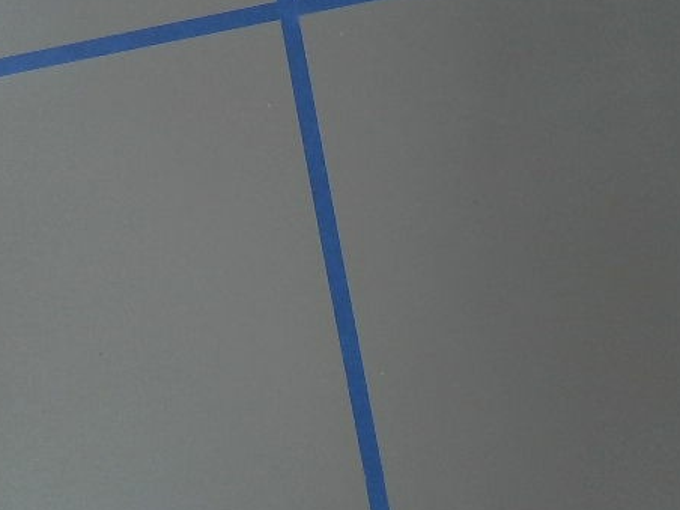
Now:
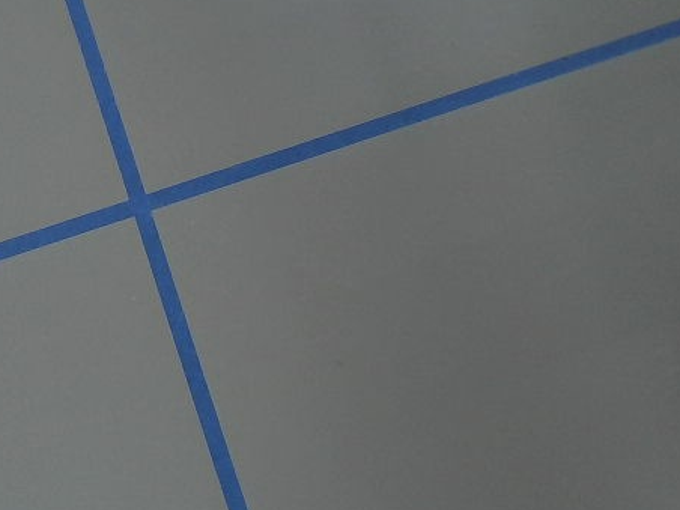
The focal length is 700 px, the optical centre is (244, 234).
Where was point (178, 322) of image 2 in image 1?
[310, 136]
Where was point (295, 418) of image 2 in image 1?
[417, 250]
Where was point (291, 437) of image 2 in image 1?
[410, 267]
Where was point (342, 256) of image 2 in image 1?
[495, 90]
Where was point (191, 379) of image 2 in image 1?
[316, 195]
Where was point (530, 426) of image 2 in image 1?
[666, 295]
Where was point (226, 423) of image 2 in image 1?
[345, 244]
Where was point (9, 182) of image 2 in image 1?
out of view
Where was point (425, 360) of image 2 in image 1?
[565, 210]
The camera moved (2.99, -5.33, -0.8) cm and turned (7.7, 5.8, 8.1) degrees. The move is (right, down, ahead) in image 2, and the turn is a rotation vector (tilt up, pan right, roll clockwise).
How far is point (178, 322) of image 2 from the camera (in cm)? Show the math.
In image 1: (310, 136)
Lens distortion: small
Without the rotation = (310, 136) rotated by (-7.7, -5.8, -8.1) degrees = (231, 227)
Shift in y = 227 - 322 = -95 px
Pixels from centre = 227 - 234 = -7 px
Depth = (focal length · move down - pixels from centre · move ahead) / shift = (700 · (-5.33) - (-7) · (-0.8)) / (-95) = (-3731 - 5.6) / (-95) = -3736.6 / (-95) = 39.3 cm
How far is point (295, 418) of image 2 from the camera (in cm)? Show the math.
In image 1: (417, 250)
Lens distortion: small
Without the rotation = (417, 250) rotated by (-7.7, -5.8, -8.1) degrees = (352, 324)
Shift in y = 324 - 418 = -94 px
Pixels from centre = 324 - 234 = 90 px
Depth = (focal length · move down - pixels from centre · move ahead) / shift = (700 · (-5.33) - 90 · (-0.8)) / (-94) = (-3731 - (-72)) / (-94) = -3659 / (-94) = 38.9 cm
